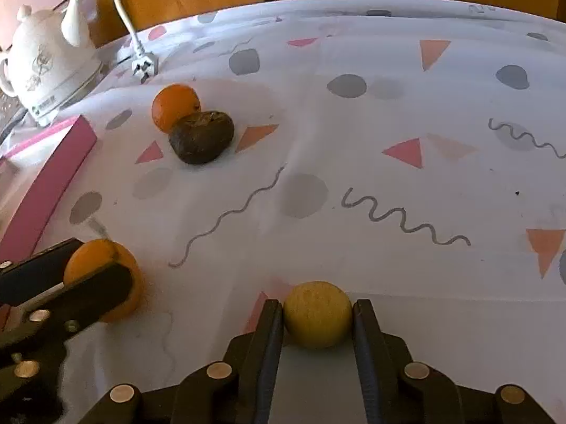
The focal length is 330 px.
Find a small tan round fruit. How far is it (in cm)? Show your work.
Location: (316, 309)
Edges: (283, 316), (351, 313)
Apparent size = √((351 − 283)² + (316 − 313)²) = 68 px
Actual size ≈ 2.4 cm
Distance from the camera = focal length × actual size ÷ apparent size = 330 × 2.4 ÷ 68 = 11.6 cm
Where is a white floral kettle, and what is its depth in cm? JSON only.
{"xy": [61, 72], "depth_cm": 31.6}
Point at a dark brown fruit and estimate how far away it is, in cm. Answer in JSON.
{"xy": [198, 136], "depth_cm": 19.0}
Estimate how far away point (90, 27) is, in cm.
40.1
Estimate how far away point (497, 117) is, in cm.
19.2
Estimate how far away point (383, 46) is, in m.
0.228
